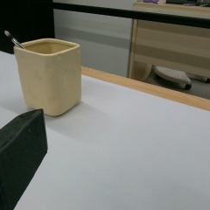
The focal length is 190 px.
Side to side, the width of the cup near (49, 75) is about 0.10m.
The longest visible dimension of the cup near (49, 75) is 0.14m.
